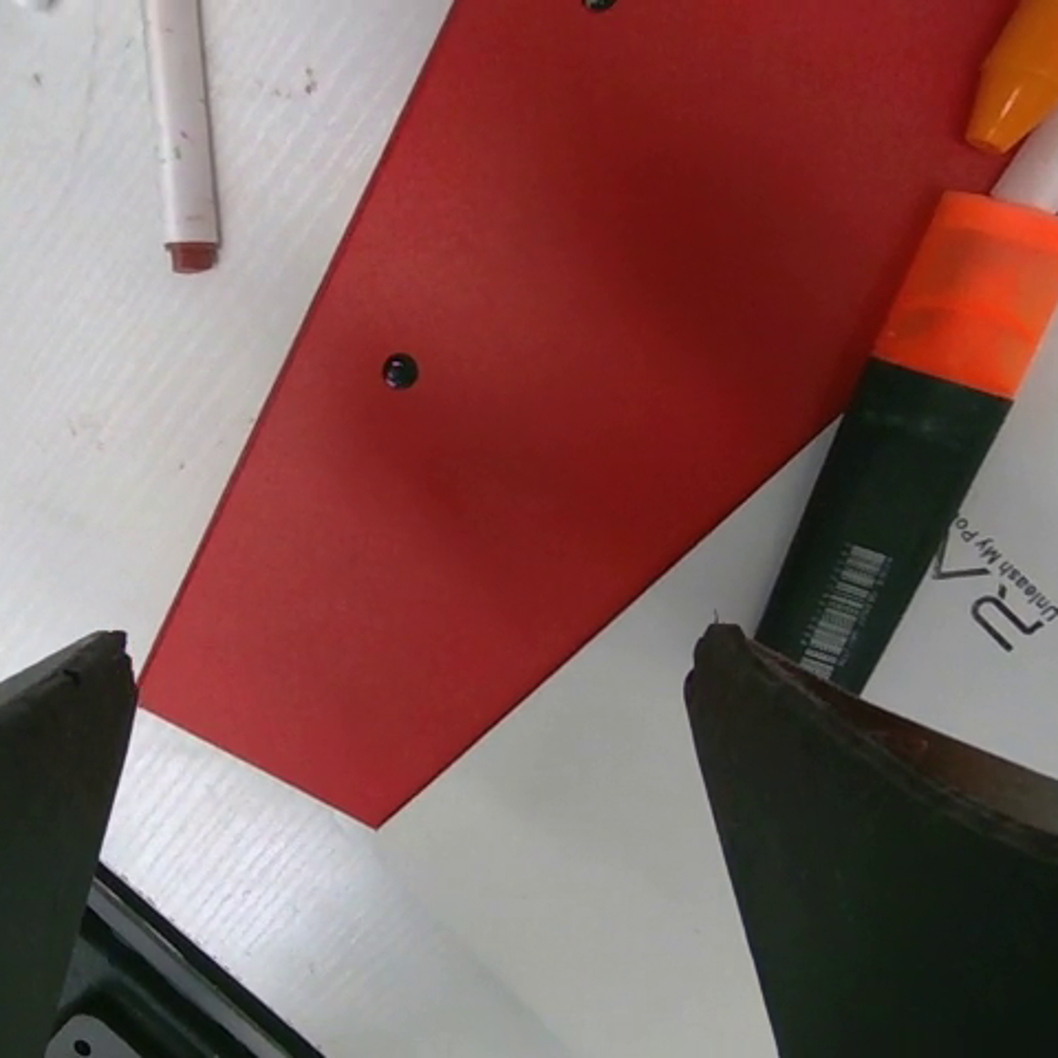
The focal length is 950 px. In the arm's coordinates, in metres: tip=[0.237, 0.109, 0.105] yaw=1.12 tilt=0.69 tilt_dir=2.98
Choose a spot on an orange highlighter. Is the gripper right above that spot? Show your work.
Orange highlighter: pixel (997, 254)
Where the gripper would land: (489, 543)
Error right in the picture ≈ 0.095 m
Error up in the picture ≈ 0.061 m
Picture right, in the arm's axes = (cos(yaw), sin(yaw)) = (cos(1.12), sin(1.12)) = (0.436, 0.900)
Picture up, in the arm's axes = (-sin(yaw), cos(yaw)) = (-0.900, 0.436)
Move = error right × picture right + error up × picture up = 0.095 × (0.436, 0.900) + 0.061 × (-0.900, 0.436) = (-0.013, 0.112) m
Target = tip + move = (0.237, 0.109) + (-0.013, 0.112) = (0.224, 0.221) m
Length of the move = √((-0.013)² + 0.112²) = 0.113 m
Lined up (within 0.02 m)? 0.113 ≥ 0.02, so no
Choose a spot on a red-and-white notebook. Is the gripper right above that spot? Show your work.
Red-and-white notebook: pixel (666, 170)
Where the gripper would land: (489, 543)
Error right in the picture ≈ 0.036 m
Error up in the picture ≈ 0.080 m
Picture right, in the arm's axes = (cos(yaw), sin(yaw)) = (cos(1.12), sin(1.12)) = (0.436, 0.900)
Picture up, in the arm's axes = (-sin(yaw), cos(yaw)) = (-0.900, 0.436)
Move = error right × picture right + error up × picture up = 0.036 × (0.436, 0.900) + 0.080 × (-0.900, 0.436) = (-0.056, 0.067) m
Target = tip + move = (0.237, 0.109) + (-0.056, 0.067) = (0.181, 0.176) m
Length of the move = √((-0.056)² + 0.067²) = 0.087 m
Lined up (within 0.02 m)? 0.087 ≥ 0.02, so no
